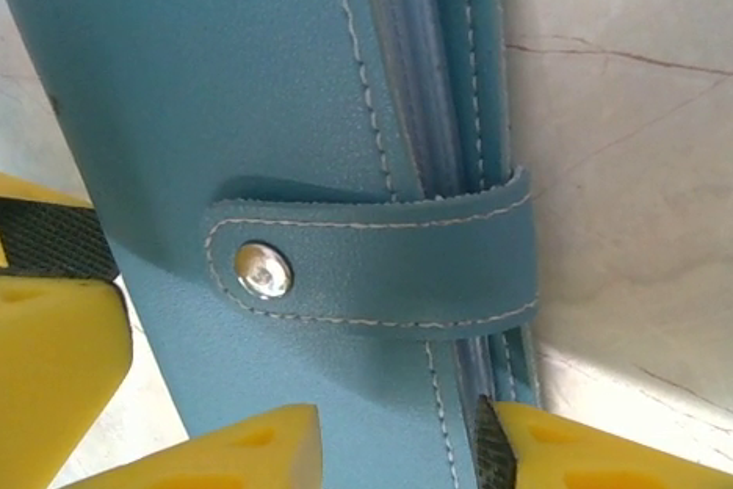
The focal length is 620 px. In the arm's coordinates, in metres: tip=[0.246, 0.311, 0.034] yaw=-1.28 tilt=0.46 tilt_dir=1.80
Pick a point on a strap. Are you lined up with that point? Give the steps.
Strap: at (426, 270)
Going straight down, the gripper lands at: (415, 410)
Gap right in the image ≈ 0.003 m
Gap up in the image ≈ 0.027 m
Image right, in the arm's axes = (cos(yaw), sin(yaw)) = (cos(-1.28), sin(-1.28)) = (0.287, -0.958)
Image up, in the arm's axes = (-sin(yaw), cos(yaw)) = (0.958, 0.287)
Move = gap right * image right + gap up * image up = 0.003 * (0.287, -0.958) + 0.027 * (0.958, 0.287) = (0.027, 0.005) m
New position = tip + move = (0.246, 0.311) + (0.027, 0.005) = (0.273, 0.316) m
Length of the move = sqrt(0.027^2 + 0.005^2) = 0.027 m
Lined up (within 0.02 m)? 0.027 >= 0.02, so no
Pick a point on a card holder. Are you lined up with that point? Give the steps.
Card holder: at (249, 107)
Going straight down, the gripper lands at: (415, 410)
Gap right in the image ≈ -0.022 m
Gap up in the image ≈ 0.048 m
Image right, in the arm's axes = (cos(yaw), sin(yaw)) = (cos(-1.28), sin(-1.28)) = (0.287, -0.958)
Image up, in the arm's axes = (-sin(yaw), cos(yaw)) = (0.958, 0.287)
Move = gap right * image right + gap up * image up = -0.022 * (0.287, -0.958) + 0.048 * (0.958, 0.287) = (0.040, 0.035) m
New position = tip + move = (0.246, 0.311) + (0.040, 0.035) = (0.286, 0.346) m
Length of the move = sqrt(0.040^2 + 0.035^2) = 0.053 m
Lined up (within 0.02 m)? 0.053 >= 0.02, so no
